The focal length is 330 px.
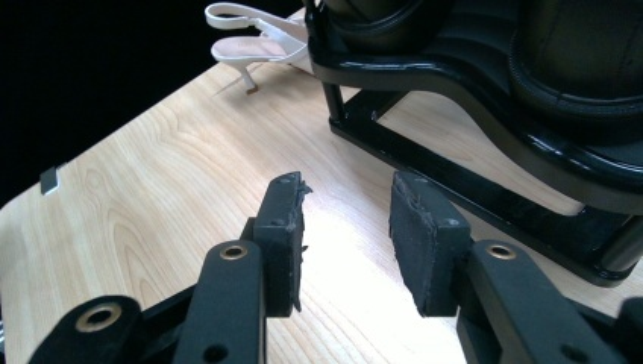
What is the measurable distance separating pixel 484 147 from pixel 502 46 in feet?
0.388

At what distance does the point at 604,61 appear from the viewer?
0.388 ft

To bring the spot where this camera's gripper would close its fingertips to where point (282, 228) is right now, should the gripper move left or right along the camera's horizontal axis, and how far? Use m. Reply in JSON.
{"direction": "left", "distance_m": 0.017}

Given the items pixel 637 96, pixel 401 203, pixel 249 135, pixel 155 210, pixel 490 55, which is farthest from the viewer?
pixel 249 135

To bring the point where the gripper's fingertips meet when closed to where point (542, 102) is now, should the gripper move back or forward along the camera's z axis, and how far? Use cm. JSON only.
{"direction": "forward", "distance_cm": 3.7}

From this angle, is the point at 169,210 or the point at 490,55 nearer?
the point at 490,55

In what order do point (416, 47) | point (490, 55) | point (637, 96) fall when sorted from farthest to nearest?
1. point (416, 47)
2. point (490, 55)
3. point (637, 96)

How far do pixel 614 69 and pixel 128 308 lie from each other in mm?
165

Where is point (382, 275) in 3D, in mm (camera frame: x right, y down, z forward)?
(47, 71, 250)

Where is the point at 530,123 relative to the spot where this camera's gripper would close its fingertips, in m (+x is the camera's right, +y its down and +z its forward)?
(0.095, -0.035, 0.050)

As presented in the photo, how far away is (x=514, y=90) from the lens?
165mm

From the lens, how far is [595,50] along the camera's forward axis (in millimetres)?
116

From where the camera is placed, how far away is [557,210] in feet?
0.809

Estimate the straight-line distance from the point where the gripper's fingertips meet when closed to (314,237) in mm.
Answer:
177

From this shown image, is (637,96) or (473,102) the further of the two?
(473,102)

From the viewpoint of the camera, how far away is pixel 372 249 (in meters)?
0.265

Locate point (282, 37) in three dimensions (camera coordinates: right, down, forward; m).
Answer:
(-0.043, -0.165, 0.375)

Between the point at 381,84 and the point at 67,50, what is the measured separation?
498mm

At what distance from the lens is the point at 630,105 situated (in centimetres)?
12.9

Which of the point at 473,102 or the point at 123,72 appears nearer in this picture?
the point at 473,102

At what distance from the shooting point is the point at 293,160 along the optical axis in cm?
34.7

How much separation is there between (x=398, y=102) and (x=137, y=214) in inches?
12.16

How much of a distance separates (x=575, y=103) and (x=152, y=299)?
0.326 metres

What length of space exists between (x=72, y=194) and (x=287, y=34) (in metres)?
0.332

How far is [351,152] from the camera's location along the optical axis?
33.4 centimetres

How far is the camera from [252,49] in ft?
1.287

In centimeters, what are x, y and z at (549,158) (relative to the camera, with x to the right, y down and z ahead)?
(10.9, -1.1, 15.5)
